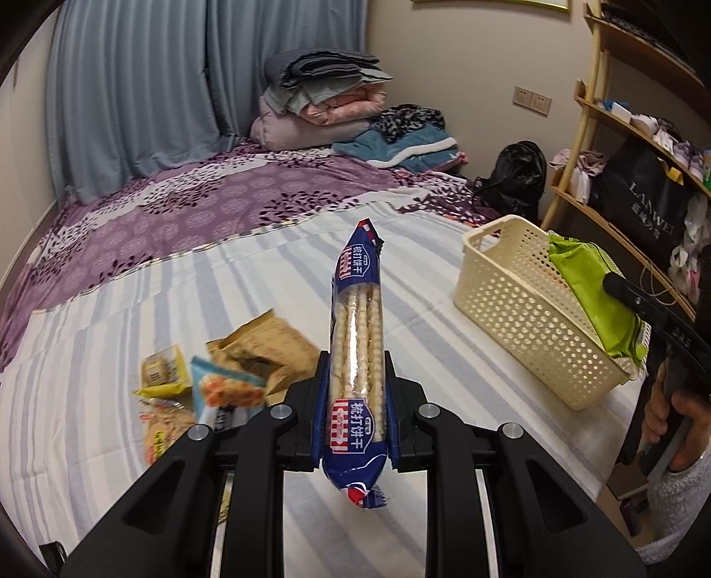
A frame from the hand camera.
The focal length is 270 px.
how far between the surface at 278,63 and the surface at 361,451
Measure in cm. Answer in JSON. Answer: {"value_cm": 148.0}
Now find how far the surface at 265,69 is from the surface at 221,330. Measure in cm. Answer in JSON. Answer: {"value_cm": 148.4}
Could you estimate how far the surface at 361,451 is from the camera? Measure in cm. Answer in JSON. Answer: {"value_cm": 7.4}
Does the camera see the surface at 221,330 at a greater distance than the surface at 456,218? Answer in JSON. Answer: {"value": false}
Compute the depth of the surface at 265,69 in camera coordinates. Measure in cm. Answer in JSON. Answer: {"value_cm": 106.3}
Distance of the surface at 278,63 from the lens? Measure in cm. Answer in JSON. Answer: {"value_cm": 93.7}
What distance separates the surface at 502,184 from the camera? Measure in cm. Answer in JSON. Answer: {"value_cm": 83.2}
